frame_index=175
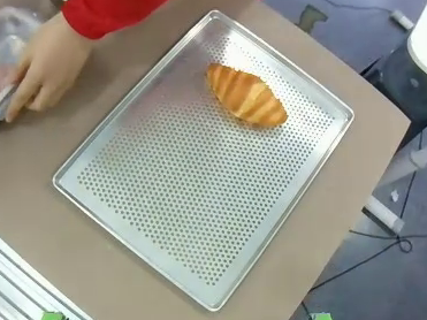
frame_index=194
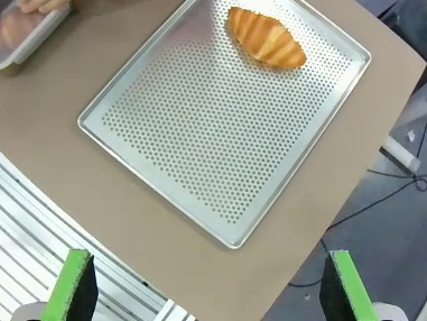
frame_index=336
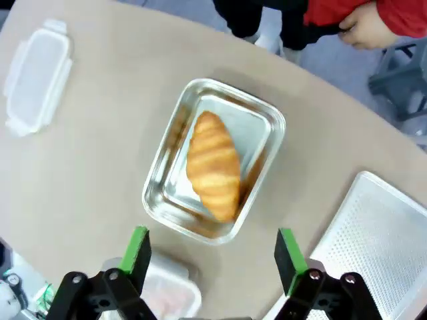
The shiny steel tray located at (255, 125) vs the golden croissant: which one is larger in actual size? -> shiny steel tray
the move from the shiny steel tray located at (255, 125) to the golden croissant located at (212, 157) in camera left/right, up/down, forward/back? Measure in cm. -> left by 5.7, down by 4.4, back by 2.8
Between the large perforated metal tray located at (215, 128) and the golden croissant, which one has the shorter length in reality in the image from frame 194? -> golden croissant
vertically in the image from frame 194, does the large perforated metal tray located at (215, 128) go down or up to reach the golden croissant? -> up
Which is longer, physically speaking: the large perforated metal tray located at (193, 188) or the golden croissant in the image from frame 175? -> large perforated metal tray
